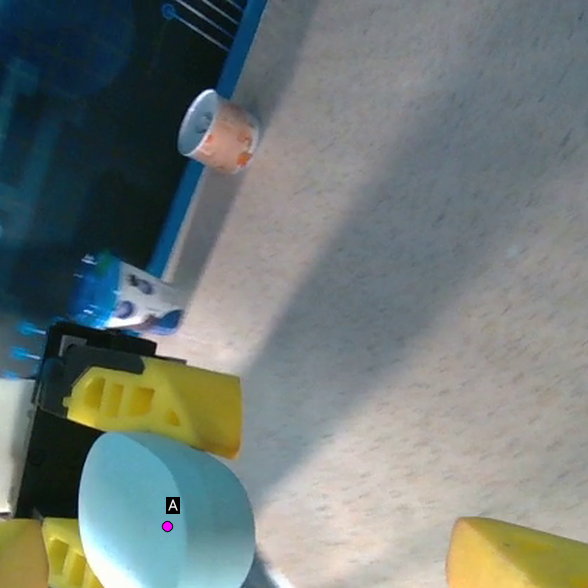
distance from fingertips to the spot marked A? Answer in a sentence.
The spot marked A is 37 millimetres away.
